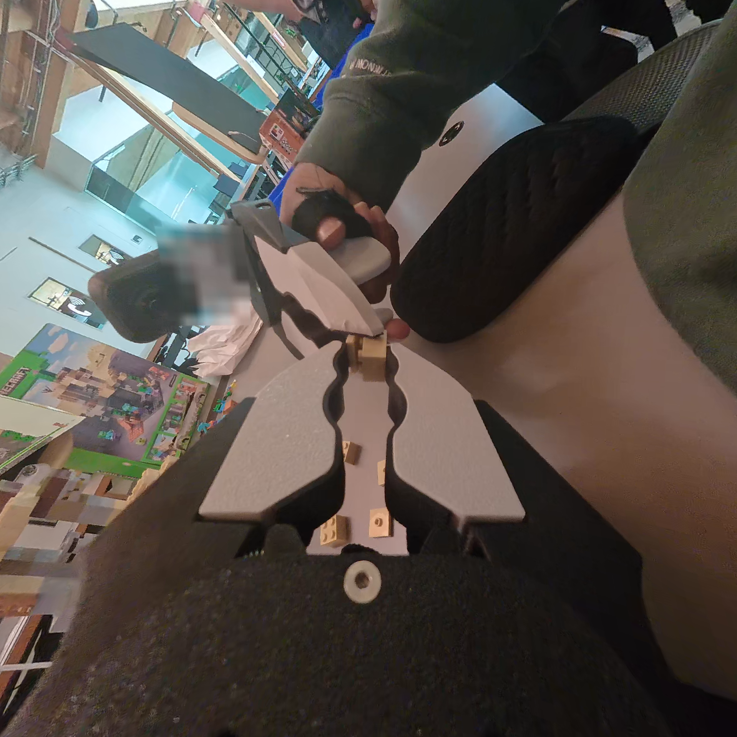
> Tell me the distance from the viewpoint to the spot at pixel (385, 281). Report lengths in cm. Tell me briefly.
Estimated at 21.4cm.
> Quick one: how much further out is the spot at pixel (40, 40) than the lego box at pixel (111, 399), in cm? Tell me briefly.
Something like 300.1cm.
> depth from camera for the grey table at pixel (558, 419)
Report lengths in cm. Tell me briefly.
Around 15.2cm.
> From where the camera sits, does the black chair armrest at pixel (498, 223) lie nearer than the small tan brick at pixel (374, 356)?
No
